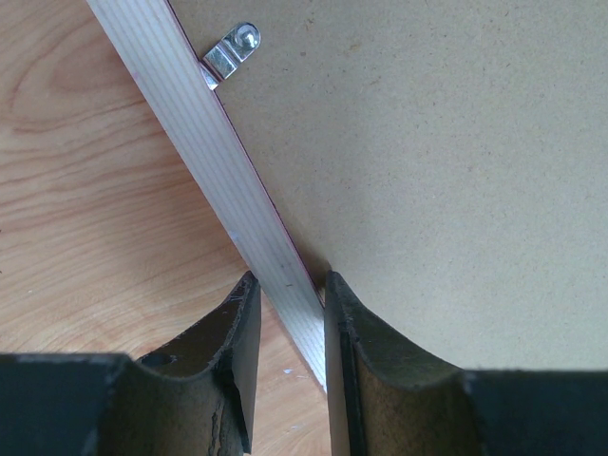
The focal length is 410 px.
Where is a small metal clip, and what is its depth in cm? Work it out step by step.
Position in the image: (237, 45)
Endpoints: (205, 77), (255, 27)
Size in the image = √((255 − 205)² + (77 − 27)²) = 71 px
Physical size ≈ 1.9 cm
Distance from the camera = focal length × physical size ÷ size in the image = 410 × 1.9 ÷ 71 = 11.0 cm
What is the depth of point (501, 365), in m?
0.192
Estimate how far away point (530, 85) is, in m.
0.130
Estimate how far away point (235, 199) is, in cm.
12.3
